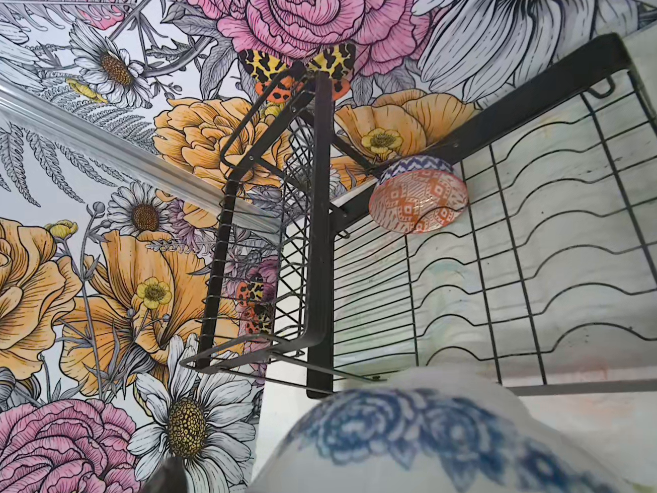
- Suppose I mirror this picture across its horizontal axis. Would the dish rack at 575,291 then appear on the right or left?
= right
- If a spotlight crossed the photo starting at the right edge, would it light the dish rack at 575,291 after or before lighting the centre?
= before
